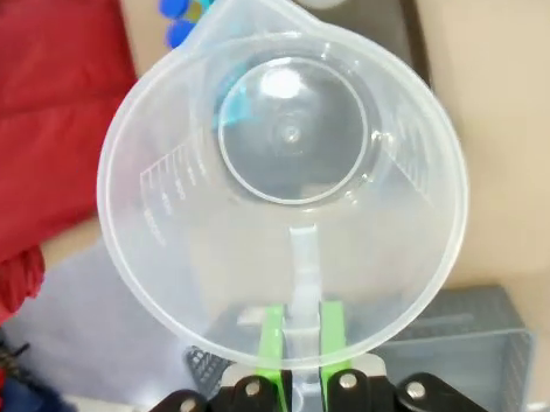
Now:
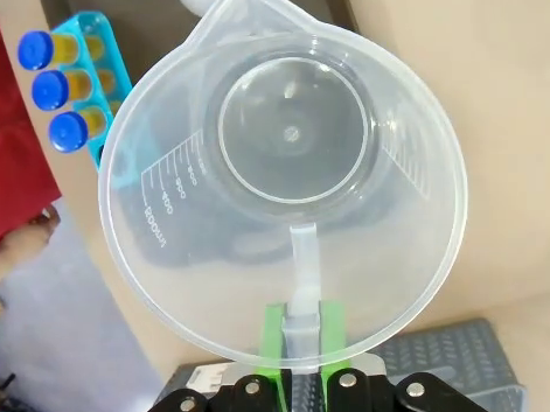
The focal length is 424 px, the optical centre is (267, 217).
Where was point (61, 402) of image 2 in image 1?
[71, 377]
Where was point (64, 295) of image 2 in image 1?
[94, 270]
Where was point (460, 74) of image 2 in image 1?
[495, 73]
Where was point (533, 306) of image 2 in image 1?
[543, 280]
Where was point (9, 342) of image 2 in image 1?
[30, 311]
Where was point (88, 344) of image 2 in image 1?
[109, 321]
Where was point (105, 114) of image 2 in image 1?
hidden
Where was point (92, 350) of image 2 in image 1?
[113, 327]
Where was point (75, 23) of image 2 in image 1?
out of view
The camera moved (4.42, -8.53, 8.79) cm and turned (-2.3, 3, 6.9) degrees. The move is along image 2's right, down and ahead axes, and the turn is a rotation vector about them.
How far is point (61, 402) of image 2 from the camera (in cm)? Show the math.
In image 1: (71, 377)
Lens distortion: too large to triangulate
Depth by eye ≈ 227.5 cm
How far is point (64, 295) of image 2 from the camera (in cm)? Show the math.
In image 1: (94, 270)
Lens distortion: too large to triangulate
Depth by eye ≈ 185.7 cm
